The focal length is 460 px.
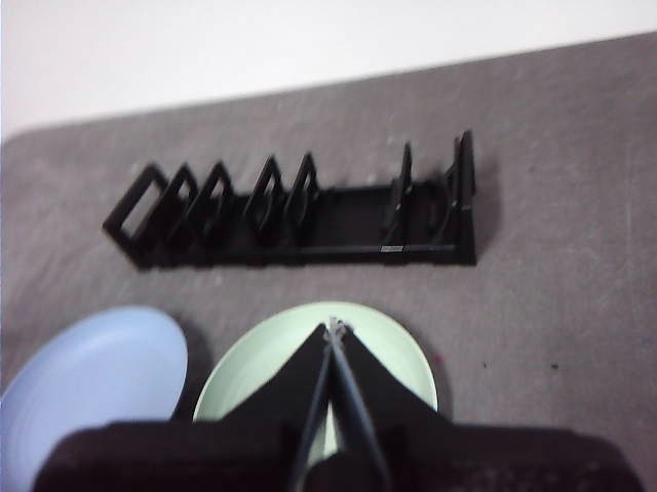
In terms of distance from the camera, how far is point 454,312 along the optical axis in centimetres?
41.9

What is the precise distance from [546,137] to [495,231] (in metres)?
0.159

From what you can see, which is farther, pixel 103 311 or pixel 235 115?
pixel 235 115

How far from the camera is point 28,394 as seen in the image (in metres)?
0.456

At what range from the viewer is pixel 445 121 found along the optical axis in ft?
2.035

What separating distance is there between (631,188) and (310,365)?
1.564ft

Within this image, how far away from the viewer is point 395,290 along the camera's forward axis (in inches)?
17.81

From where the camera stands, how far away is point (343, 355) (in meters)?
0.108

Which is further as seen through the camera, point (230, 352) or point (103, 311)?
point (103, 311)

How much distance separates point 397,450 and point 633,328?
0.380 metres

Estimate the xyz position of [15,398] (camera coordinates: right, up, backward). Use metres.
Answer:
(-0.312, -0.150, -0.450)

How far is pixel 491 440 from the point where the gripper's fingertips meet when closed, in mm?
79

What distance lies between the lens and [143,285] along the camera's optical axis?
21.64 inches

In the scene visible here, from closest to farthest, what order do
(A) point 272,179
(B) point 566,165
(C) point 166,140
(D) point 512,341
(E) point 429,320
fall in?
1. (D) point 512,341
2. (E) point 429,320
3. (B) point 566,165
4. (A) point 272,179
5. (C) point 166,140

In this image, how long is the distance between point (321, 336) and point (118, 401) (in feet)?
1.337

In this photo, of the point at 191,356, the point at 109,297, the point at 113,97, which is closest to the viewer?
the point at 191,356

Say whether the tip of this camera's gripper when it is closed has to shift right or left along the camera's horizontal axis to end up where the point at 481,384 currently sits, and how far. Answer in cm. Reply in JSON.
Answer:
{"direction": "right", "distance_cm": 11.5}

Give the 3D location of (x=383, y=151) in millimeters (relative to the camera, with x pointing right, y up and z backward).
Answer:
(62, 124, -613)

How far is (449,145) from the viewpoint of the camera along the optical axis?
0.585 m

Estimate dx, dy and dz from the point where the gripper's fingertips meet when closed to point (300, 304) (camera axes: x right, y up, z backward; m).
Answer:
(-0.037, -0.036, -0.338)

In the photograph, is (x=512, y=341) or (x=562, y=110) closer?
(x=512, y=341)

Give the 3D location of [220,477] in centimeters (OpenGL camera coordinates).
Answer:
(-1.3, -2.7, -5.3)

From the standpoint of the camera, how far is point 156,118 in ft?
2.792

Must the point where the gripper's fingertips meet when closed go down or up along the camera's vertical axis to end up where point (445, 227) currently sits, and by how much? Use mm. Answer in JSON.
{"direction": "up", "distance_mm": 43}

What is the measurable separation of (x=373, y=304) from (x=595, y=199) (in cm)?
24.7

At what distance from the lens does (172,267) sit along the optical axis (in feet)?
1.824

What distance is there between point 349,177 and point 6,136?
81.9cm
